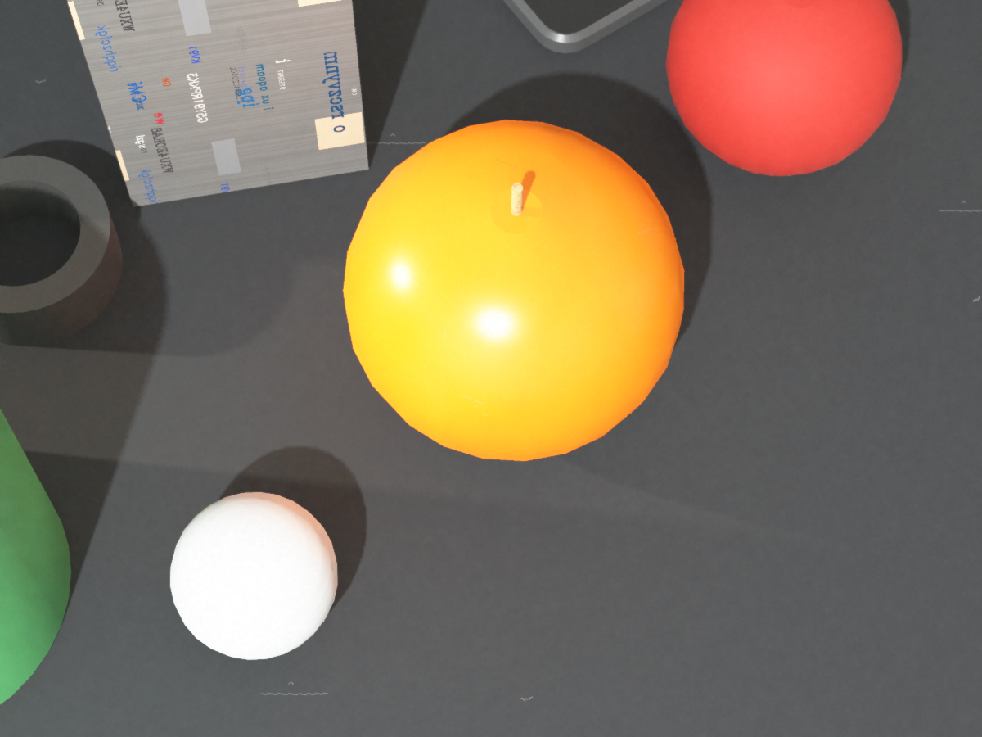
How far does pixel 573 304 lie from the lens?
432 millimetres

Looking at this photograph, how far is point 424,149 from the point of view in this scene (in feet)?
1.505

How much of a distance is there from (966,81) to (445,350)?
0.198 metres

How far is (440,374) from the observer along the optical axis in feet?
1.438

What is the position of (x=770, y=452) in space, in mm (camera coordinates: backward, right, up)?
(-493, 72, -22)

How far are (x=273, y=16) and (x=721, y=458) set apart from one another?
159 mm

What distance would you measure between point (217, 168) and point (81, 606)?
4.85 inches

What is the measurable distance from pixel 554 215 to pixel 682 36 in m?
0.090

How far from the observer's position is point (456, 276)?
0.432 m

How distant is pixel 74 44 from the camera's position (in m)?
0.547

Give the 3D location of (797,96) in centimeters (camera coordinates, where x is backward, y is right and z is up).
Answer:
(-48.4, 7.8, 6.9)

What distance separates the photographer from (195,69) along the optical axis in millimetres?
472

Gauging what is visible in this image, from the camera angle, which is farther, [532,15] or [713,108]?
[532,15]

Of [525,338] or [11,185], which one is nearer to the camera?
[525,338]

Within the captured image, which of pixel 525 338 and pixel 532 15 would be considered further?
pixel 532 15

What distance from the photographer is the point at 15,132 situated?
534 millimetres

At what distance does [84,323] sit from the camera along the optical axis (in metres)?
0.507
